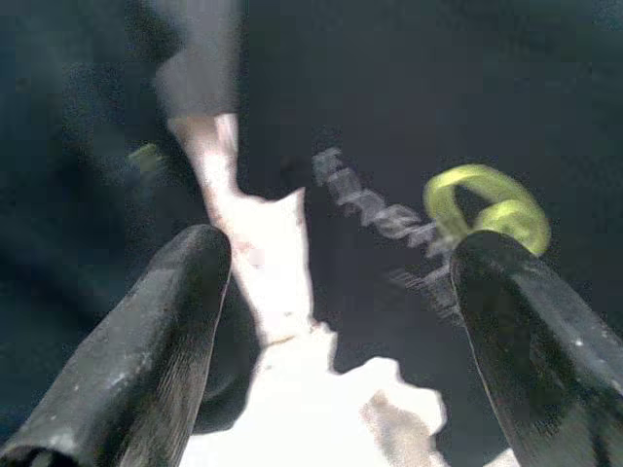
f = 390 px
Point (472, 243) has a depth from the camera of 0.094 m.
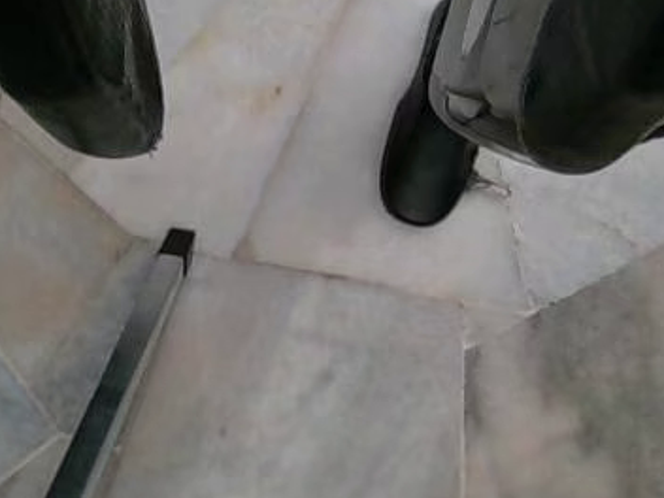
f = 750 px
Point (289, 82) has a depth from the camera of 0.613 m.
